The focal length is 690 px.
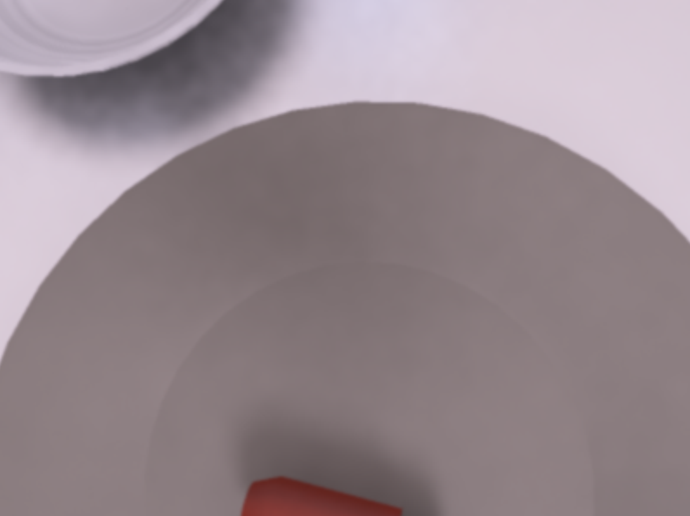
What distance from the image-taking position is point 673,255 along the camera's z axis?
189mm

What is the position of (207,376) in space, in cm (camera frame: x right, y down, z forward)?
(-4.1, 3.6, 20.6)

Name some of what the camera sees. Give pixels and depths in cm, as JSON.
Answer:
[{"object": "plate", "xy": [382, 374], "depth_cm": 20.0}]

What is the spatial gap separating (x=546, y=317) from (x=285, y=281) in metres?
0.078

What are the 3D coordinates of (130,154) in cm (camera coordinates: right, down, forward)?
(-7.3, -3.5, 23.5)

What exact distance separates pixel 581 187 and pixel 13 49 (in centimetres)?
18.9

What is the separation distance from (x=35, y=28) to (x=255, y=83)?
83mm

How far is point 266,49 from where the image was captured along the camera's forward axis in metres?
0.241

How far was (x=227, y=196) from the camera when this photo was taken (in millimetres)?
212

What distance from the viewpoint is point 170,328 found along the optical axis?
0.208m

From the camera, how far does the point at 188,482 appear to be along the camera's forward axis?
197 millimetres

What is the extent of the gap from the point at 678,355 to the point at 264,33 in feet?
0.546

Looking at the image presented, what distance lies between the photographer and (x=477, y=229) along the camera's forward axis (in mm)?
204

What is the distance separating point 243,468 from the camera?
0.197 meters

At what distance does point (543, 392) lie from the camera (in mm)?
194

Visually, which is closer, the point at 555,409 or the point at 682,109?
the point at 555,409
